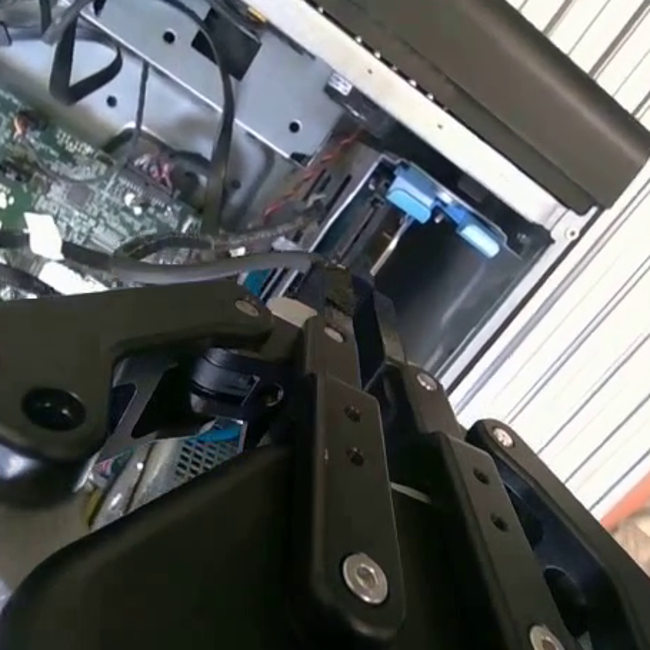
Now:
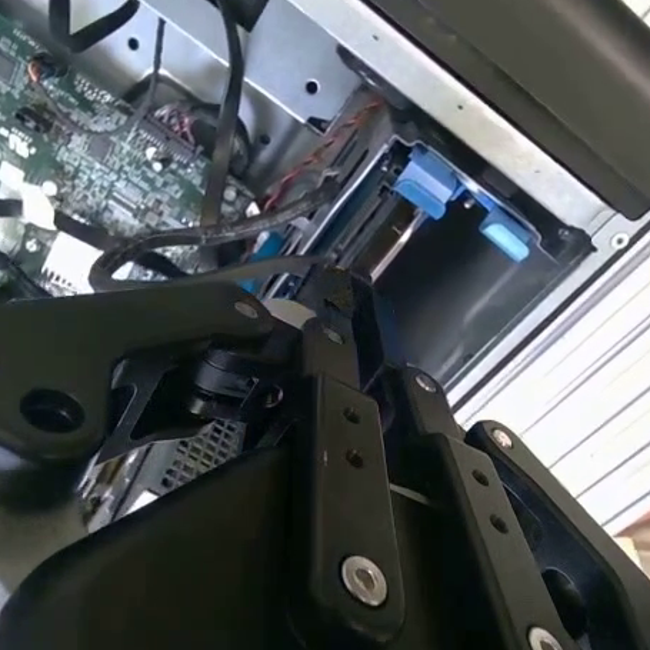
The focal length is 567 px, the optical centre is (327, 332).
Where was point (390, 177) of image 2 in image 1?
[381, 190]
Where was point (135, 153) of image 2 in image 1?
[113, 200]
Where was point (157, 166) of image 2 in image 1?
[137, 210]
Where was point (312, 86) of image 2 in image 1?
[294, 126]
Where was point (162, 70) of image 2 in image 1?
[141, 123]
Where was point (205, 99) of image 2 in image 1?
[180, 148]
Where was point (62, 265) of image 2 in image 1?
hidden
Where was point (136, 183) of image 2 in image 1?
[114, 228]
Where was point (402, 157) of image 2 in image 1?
[387, 175]
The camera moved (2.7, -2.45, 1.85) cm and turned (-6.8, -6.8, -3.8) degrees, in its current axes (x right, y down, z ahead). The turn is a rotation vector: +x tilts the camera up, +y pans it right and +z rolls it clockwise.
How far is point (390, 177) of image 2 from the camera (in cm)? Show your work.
Same point in image 1: (381, 190)
Lens distortion: small
With the camera's turn undone = (381, 190) rotated by (6.8, 6.8, 3.8) degrees = (466, 119)
Parallax in x = 466 - 390 = 76 px
Pixels from centre = 466 - 327 = 139 px
Depth = (focal length * move right - pixels from centre * move ahead) / parallax = (567 * 2.7 - 139 * 1.85) / 76 = (1530.9 - 257.15) / 76 = 1273.75 / 76 = 16.8 cm
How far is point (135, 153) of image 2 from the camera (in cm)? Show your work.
Same point in image 1: (113, 200)
Lens distortion: small
With the camera's turn undone = (113, 200) rotated by (6.8, 6.8, 3.8) degrees = (192, 121)
Parallax in x = 192 - 135 = 57 px
Pixels from centre = 192 - 327 = -135 px
Depth = (focal length * move right - pixels from centre * move ahead) / parallax = (567 * 2.7 - (-135) * 1.85) / 57 = (1530.9 - (-249.75)) / 57 = 1780.65 / 57 = 31.2 cm
